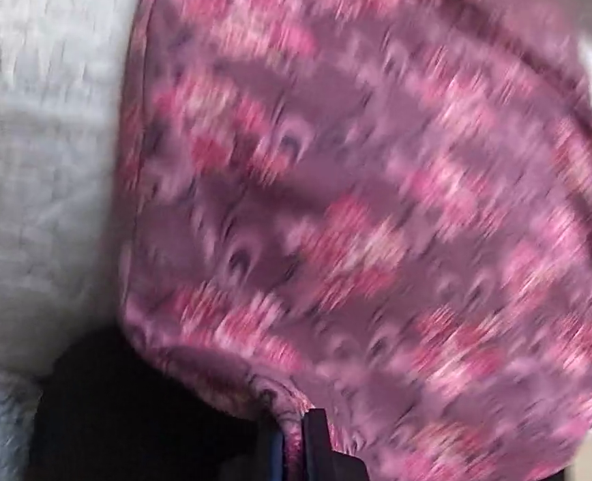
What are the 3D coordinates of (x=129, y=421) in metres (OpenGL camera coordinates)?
(-0.074, -0.078, -0.163)

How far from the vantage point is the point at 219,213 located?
0.576ft

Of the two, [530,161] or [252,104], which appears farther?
[530,161]

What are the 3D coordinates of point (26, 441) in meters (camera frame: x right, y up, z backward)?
(-0.187, -0.129, -0.220)

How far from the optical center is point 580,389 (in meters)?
0.26

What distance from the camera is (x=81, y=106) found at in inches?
6.22

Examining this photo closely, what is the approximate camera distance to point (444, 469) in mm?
206

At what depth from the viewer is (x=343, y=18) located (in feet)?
0.71

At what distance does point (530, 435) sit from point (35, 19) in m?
0.37

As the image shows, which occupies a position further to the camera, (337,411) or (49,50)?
(337,411)

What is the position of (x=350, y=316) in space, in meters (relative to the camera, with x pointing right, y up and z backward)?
(0.027, -0.037, -0.206)

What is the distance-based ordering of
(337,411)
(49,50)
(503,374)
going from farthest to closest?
(503,374)
(337,411)
(49,50)

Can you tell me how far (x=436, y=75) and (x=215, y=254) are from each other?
7.13 inches

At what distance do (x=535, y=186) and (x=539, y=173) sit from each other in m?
0.02

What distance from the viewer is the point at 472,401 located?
225mm

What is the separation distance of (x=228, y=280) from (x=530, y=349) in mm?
219

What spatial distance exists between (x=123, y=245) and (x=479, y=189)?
207 millimetres

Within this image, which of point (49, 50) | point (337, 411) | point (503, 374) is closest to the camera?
point (49, 50)

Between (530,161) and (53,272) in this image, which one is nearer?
(53,272)

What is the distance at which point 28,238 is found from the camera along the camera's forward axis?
0.520 feet

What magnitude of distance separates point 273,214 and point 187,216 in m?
0.04

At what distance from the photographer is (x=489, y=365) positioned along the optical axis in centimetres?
24.0

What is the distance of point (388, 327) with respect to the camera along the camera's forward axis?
0.21m
